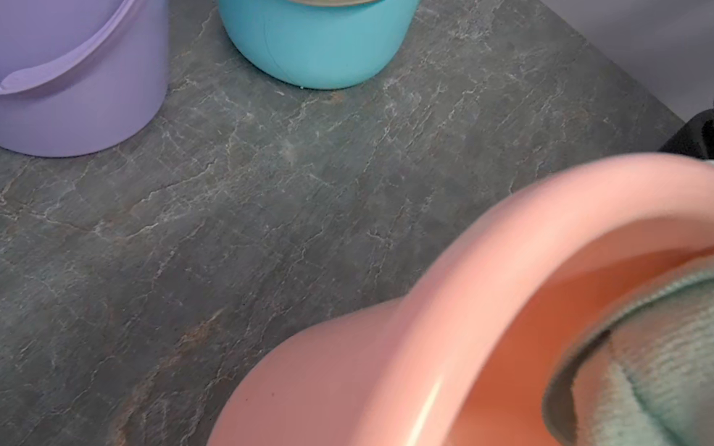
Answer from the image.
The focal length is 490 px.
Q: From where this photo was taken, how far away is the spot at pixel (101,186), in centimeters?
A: 34.5
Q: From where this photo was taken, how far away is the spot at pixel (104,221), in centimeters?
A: 33.1
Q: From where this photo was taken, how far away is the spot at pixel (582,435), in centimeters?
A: 12.1
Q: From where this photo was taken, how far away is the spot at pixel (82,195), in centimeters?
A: 33.7
